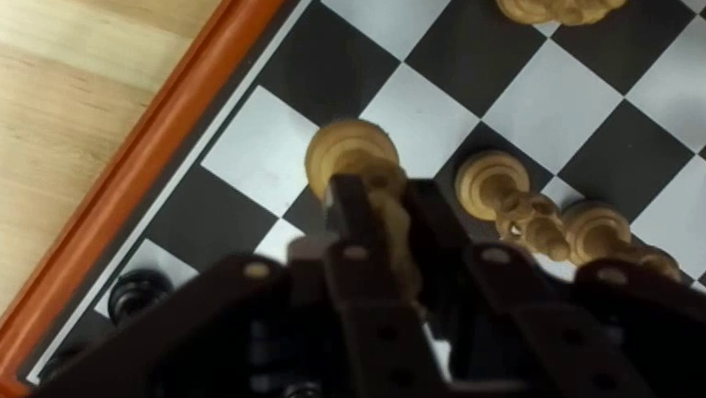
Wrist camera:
Give me the range from the camera to the spot at pixel (627, 32). I need it in inches. -> That's 11 in.
please estimate depth for the spot at pixel (19, 166)
I need it in inches. -> The camera is 11 in from the spot at pixel (19, 166).
I'd like the distance from the camera to the spot at pixel (607, 40). I need it in inches. -> 11 in or so.
When you look at this photo, can you tell me which of the two, the spot at pixel (234, 274) or the spot at pixel (535, 33), is positioned farther away from the camera that took it? -> The spot at pixel (535, 33), by depth.
From the camera, how far is the spot at pixel (294, 192) (inches)? -> It's roughly 11 in from the lens.
Is the gap between the camera and the spot at pixel (476, 150) smaller than 30 in? Write 1 for yes and 0 for no. -> 1
